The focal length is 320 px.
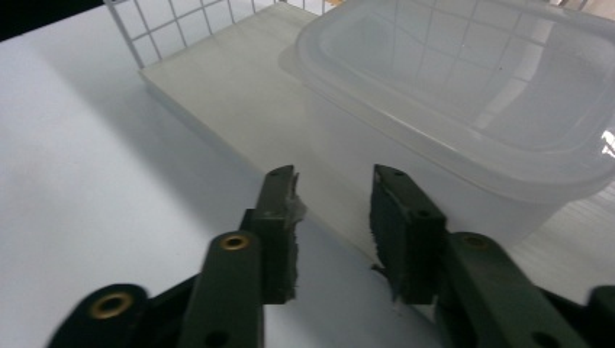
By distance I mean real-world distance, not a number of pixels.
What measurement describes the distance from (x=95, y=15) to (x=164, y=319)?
0.387 meters

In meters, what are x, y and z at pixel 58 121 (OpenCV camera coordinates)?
(-0.185, -0.039, 0.232)

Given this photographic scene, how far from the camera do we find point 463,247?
67 mm

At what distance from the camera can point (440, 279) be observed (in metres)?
0.072

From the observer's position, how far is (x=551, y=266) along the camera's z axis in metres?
0.137

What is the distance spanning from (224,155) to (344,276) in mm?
108

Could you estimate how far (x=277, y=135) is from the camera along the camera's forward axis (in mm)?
193

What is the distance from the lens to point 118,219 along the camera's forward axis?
7.03 inches

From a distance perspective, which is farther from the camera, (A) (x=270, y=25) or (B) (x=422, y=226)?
(A) (x=270, y=25)

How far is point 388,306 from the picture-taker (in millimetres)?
144

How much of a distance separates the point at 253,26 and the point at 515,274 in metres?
0.279

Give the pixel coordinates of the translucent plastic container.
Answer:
[464,109]

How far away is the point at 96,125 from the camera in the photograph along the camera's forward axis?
0.748 ft

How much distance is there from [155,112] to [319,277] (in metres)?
0.172

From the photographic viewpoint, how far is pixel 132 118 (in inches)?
9.07

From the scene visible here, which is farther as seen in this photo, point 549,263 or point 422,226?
point 549,263

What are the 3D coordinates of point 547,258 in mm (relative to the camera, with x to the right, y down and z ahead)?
(106, 38, 138)
